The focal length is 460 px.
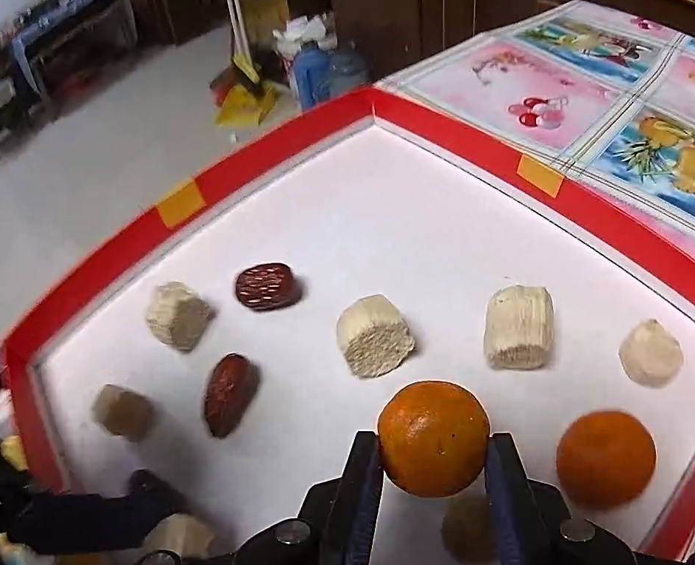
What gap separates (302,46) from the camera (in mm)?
1592

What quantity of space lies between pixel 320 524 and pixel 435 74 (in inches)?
12.98

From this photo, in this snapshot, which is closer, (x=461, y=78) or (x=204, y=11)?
(x=461, y=78)

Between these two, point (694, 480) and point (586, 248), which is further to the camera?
point (586, 248)

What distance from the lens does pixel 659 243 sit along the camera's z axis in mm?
165

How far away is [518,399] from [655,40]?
46.0cm

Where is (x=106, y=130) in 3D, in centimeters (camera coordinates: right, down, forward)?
(-138.9, -86.9, 222.2)

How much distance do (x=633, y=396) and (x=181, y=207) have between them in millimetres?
232

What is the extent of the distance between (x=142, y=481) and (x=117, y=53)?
4.056 m

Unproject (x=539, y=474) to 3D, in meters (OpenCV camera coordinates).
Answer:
(0.064, 0.065, 0.135)

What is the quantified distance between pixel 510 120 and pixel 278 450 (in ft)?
0.837

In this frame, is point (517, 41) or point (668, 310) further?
point (517, 41)

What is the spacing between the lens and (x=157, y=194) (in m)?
1.658

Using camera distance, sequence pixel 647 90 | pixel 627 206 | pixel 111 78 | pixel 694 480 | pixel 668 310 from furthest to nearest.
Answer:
1. pixel 111 78
2. pixel 647 90
3. pixel 627 206
4. pixel 668 310
5. pixel 694 480

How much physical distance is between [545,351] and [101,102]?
3.250 m

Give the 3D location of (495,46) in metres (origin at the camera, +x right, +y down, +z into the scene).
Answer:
(0.122, -0.216, 0.355)

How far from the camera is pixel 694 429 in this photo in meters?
0.131

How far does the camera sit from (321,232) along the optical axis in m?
0.225

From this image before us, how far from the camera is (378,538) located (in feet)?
0.429

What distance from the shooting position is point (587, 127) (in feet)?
0.902

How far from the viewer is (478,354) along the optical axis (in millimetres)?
168

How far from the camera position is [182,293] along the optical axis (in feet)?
0.602

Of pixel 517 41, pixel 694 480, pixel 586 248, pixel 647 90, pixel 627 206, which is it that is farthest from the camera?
pixel 517 41
